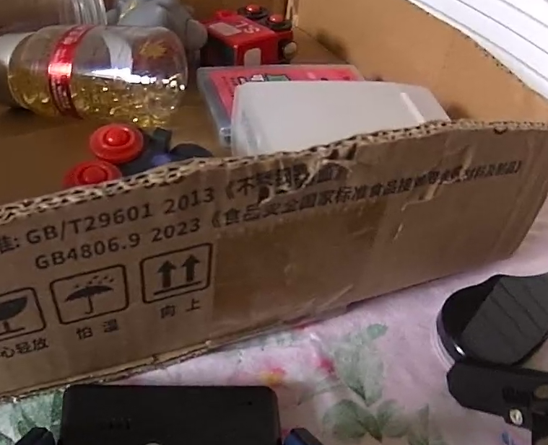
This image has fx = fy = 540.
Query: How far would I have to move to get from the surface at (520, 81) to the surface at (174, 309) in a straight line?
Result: Around 17.4 centimeters.
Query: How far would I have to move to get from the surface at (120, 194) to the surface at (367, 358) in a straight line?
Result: Around 11.4 centimeters.
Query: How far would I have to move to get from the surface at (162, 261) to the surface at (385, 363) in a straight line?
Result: Around 9.6 centimeters.
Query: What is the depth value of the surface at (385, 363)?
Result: Roughly 18.9 centimeters from the viewpoint.
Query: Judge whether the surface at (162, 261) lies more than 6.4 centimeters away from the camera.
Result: Yes.
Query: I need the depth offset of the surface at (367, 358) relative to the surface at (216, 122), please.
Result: Just about -5.0 centimeters.
